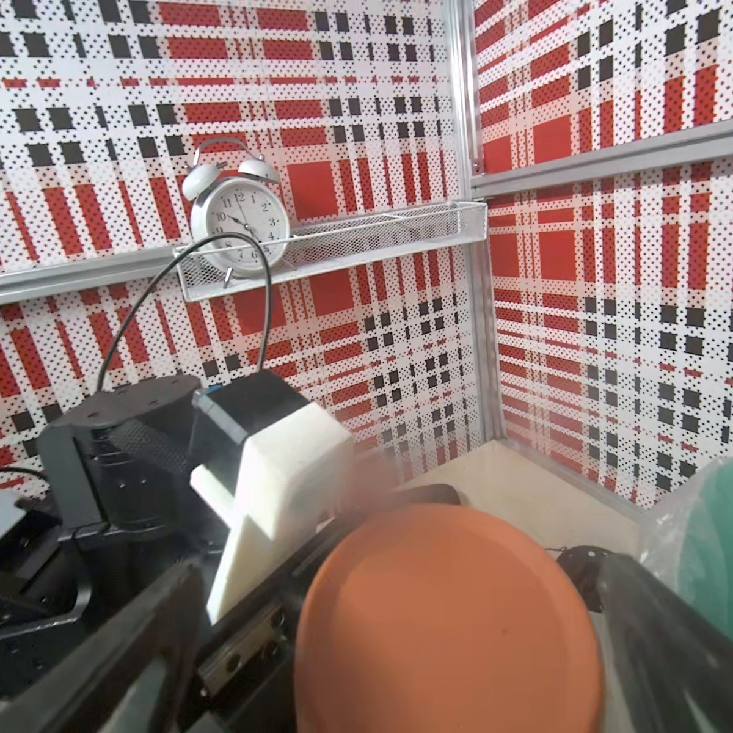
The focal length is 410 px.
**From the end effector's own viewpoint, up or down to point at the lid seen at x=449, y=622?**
Down, as the camera sees it.

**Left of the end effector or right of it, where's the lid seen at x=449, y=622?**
Right.

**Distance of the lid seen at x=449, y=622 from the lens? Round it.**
The lid seen at x=449, y=622 sits about 0.12 m away.

